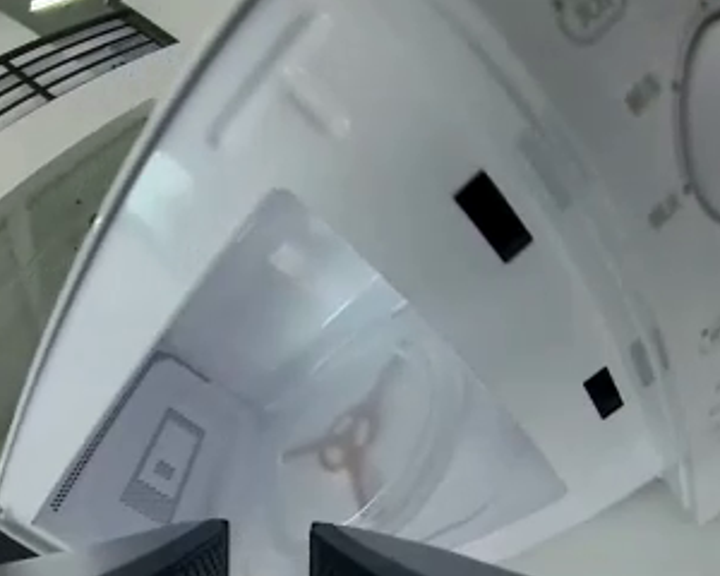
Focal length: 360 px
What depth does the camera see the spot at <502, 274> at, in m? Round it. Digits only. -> 0.10
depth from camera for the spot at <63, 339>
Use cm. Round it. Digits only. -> 9
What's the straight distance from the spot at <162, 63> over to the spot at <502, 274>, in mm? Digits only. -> 3853
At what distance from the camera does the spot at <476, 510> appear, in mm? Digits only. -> 171
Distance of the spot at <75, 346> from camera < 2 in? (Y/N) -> N
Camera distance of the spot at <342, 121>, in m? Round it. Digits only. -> 0.08
